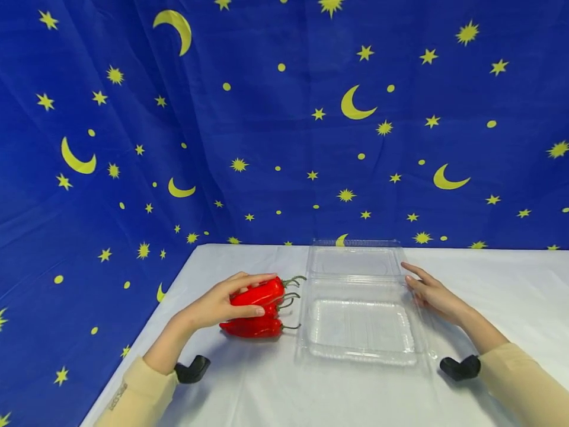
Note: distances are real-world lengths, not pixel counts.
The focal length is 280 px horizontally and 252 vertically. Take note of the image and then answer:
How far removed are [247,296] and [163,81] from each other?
472 millimetres

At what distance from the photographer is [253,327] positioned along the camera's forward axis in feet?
1.847

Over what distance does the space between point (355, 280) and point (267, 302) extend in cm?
29.5

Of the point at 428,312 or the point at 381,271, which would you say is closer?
the point at 428,312

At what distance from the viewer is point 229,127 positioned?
592 millimetres

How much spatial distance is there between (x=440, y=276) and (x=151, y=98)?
0.764 m

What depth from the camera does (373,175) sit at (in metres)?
0.650

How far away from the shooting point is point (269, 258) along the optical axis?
76.0cm

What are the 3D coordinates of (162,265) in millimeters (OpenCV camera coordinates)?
(-291, 136, 657)

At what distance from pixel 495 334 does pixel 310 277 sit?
356 mm

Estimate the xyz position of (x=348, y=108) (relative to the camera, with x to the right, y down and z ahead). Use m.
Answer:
(0.125, -0.229, 0.557)

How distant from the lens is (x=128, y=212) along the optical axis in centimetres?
54.8

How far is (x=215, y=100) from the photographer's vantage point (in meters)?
0.558

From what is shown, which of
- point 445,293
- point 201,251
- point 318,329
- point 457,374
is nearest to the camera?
point 457,374

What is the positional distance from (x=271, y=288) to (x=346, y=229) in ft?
1.202

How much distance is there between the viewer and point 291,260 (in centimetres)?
74.0

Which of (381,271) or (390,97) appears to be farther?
(381,271)

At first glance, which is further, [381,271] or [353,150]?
[381,271]

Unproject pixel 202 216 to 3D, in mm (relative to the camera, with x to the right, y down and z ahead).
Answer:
(-233, 11, 791)

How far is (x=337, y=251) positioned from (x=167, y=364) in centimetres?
49.4

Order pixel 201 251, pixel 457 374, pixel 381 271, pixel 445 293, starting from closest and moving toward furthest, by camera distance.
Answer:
1. pixel 457 374
2. pixel 445 293
3. pixel 381 271
4. pixel 201 251

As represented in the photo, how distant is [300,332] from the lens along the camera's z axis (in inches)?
21.97

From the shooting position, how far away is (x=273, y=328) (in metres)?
0.557
